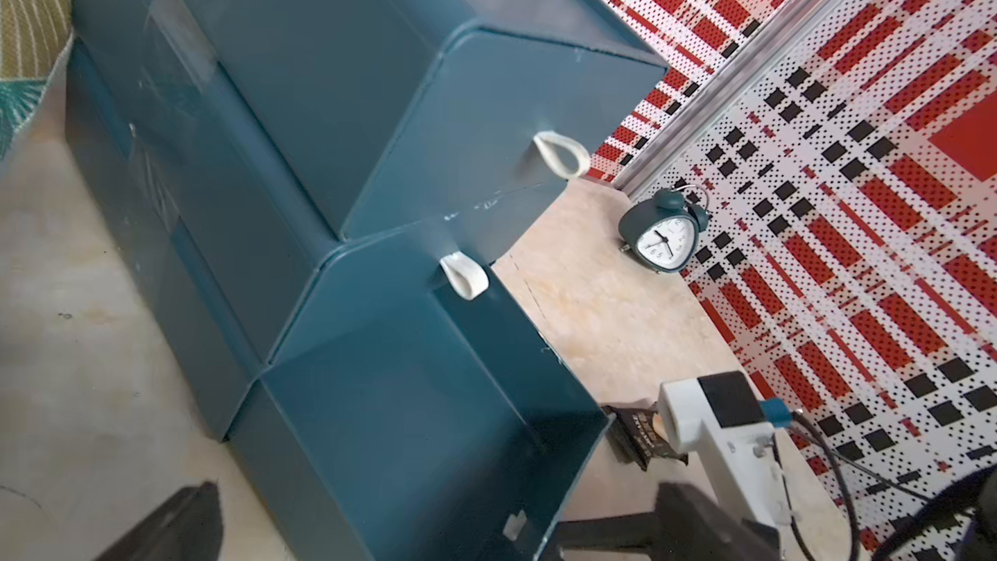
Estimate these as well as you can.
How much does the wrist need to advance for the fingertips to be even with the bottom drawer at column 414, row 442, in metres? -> 0.14 m more.
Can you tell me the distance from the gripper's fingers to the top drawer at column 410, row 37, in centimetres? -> The top drawer at column 410, row 37 is 10 cm away.
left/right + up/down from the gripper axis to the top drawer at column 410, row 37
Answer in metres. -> In the end effector's frame, pointing the fingers straight at the top drawer at column 410, row 37 calls for a shift of 0.01 m to the left and 0.08 m up.
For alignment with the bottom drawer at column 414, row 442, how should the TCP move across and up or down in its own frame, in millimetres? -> The gripper should go 11 mm to the left and 144 mm down.
